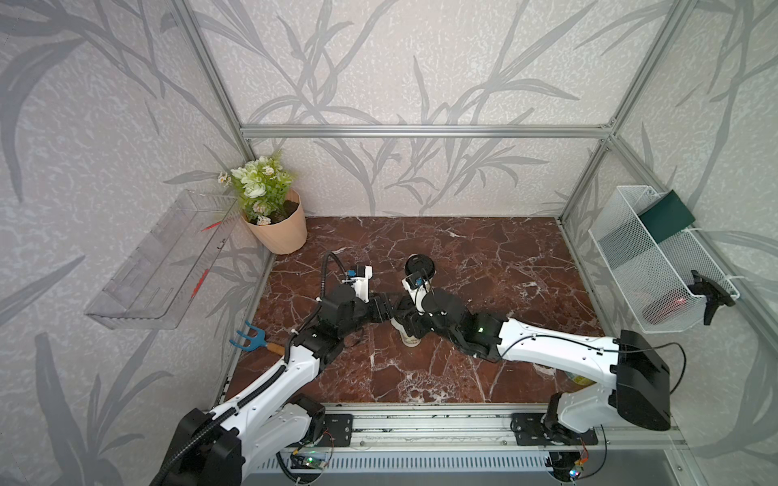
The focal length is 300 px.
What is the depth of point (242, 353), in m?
0.89
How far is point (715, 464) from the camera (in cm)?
66.8
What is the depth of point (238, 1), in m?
0.72
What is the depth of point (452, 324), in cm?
57.6
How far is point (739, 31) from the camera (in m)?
0.62
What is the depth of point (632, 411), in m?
0.43
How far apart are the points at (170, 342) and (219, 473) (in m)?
0.47
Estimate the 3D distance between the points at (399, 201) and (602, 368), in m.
0.91
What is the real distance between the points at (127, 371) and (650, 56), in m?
1.45
